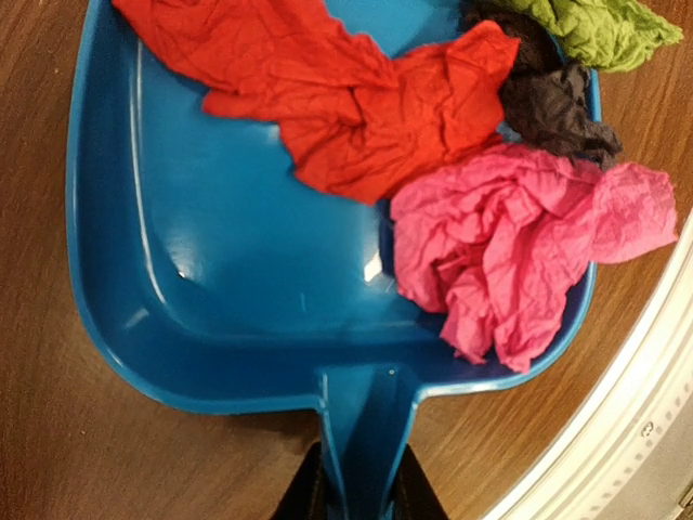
camera range to the surface at (533, 29)	0.06 metres.
the surface at (607, 281) depth value	0.11 metres.
further back: the surface at (522, 234) or the surface at (446, 492)	The surface at (446, 492).
the surface at (260, 453) ↔ the surface at (607, 281) distance	0.13 metres.
closer one (the surface at (644, 101), the surface at (134, 206))	The surface at (134, 206).
the surface at (260, 453) z distance from camera	0.10 metres.
3D dist the surface at (533, 29) to the surface at (522, 234)	0.05 metres.
